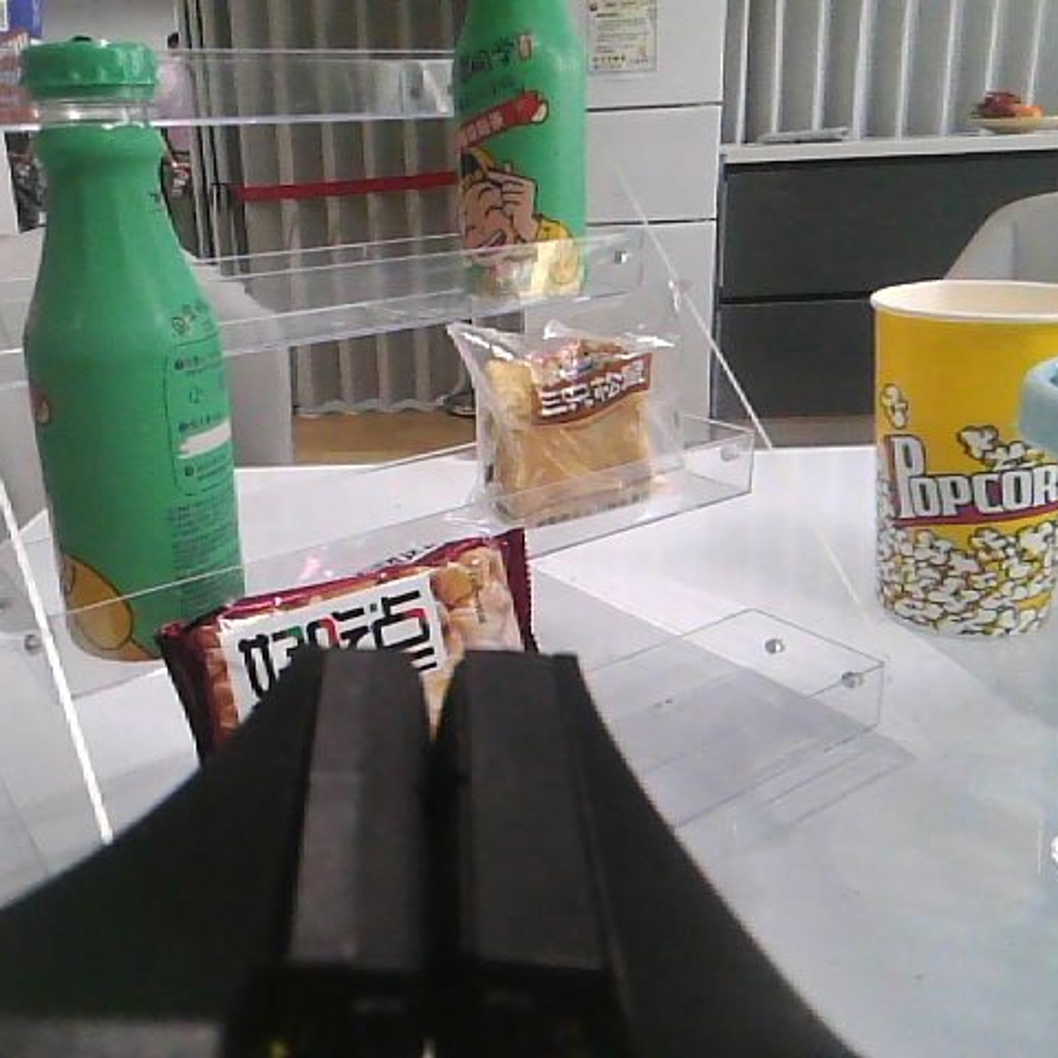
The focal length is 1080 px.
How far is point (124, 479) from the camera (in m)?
0.362
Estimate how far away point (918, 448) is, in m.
0.565
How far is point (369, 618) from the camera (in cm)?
37.3
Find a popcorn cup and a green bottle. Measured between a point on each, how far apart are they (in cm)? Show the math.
Popcorn cup: at (973, 501), depth ~ 55.6 cm
Green bottle: at (124, 364), depth ~ 35.0 cm
Gap across the image ~ 37.7 cm
Depth gap = 55.6 - 35.0 = 20.6 cm
Total distance = sqrt(gap across the image**2 + depth gap**2) = sqrt(37.7**2 + 20.6**2) = 43.0 cm
